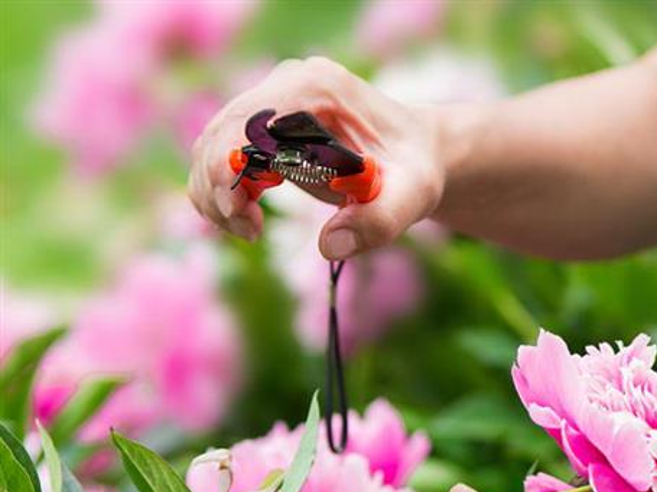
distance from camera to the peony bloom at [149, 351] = 149.4 centimeters
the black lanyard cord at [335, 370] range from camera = 105.6 centimeters
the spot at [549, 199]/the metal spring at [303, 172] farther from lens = the spot at [549, 199]
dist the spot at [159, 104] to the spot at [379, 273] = 29.8 centimeters
